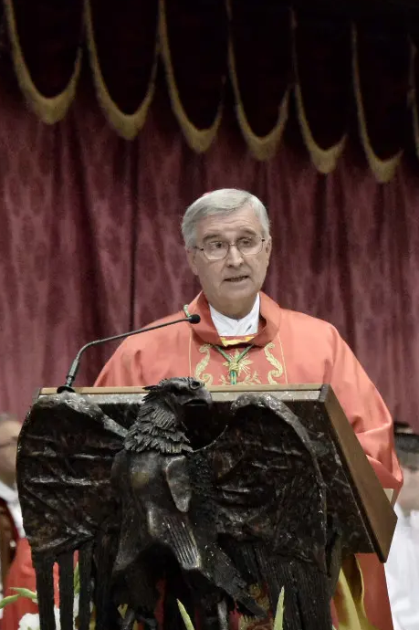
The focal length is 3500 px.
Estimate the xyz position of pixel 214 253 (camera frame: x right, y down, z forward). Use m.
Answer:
(0.01, -0.13, 7.15)

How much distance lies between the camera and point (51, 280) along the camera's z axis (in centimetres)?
1879

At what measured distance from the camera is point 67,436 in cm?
628

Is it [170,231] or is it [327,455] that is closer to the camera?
[327,455]

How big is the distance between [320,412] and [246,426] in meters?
0.14

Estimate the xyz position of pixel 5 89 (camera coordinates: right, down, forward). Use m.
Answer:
(-1.07, -1.18, 18.35)

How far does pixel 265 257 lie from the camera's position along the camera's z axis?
725 cm

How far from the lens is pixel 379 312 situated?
72.9ft

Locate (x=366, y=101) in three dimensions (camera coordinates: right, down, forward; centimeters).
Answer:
(97, -131, 2159)

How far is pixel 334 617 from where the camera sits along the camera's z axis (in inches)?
275

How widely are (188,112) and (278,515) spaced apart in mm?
13635

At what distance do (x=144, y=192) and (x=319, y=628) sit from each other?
44.8 feet

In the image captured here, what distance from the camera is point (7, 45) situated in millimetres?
18133

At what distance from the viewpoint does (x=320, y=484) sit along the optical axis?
5903 millimetres

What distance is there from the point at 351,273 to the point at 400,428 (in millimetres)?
3343

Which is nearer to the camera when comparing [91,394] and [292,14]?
[91,394]

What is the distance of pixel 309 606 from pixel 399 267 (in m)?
16.6

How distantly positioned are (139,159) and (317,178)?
2276mm

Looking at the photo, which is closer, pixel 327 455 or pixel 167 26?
pixel 327 455

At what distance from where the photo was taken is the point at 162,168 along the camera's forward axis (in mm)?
19781

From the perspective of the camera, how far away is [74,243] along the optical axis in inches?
751

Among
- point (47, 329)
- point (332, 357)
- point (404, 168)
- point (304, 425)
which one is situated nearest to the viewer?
point (304, 425)

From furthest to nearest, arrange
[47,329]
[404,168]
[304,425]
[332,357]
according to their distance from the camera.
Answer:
1. [404,168]
2. [47,329]
3. [332,357]
4. [304,425]
